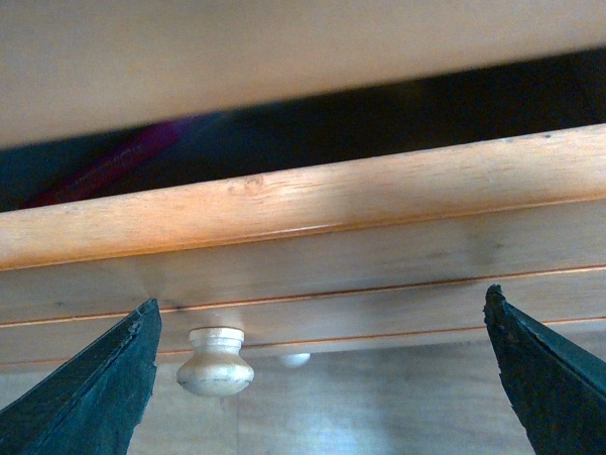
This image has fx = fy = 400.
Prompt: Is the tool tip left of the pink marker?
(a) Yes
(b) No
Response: (b) No

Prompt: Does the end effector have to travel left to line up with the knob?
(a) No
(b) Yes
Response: (b) Yes

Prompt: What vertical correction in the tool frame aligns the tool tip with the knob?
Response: down 19 millimetres

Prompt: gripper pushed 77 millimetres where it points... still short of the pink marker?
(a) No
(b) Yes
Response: (b) Yes

